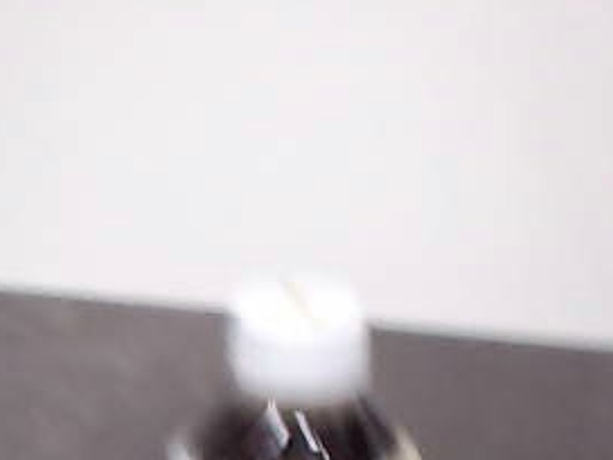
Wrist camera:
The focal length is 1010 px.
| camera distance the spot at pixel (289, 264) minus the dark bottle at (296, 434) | 56 cm |
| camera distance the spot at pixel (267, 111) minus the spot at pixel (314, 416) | 53 cm |
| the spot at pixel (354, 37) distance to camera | 72 cm |
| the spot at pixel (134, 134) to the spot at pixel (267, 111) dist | 11 cm |
